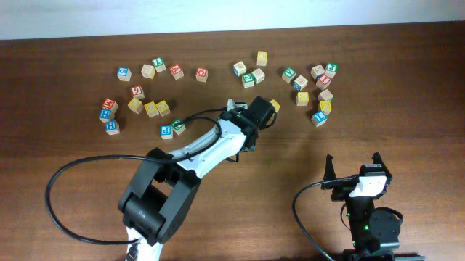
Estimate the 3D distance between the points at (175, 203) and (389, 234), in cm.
38.9
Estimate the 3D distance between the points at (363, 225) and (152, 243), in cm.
39.0
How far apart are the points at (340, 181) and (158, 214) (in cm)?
40.3
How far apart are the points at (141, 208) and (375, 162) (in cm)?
52.1
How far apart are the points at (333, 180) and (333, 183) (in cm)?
0.7
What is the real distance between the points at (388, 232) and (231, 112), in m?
0.366
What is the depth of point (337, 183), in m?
0.709
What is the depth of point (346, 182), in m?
0.709
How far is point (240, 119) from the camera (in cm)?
66.1
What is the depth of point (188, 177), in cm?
48.5
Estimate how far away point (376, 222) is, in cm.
60.3
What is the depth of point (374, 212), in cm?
61.2
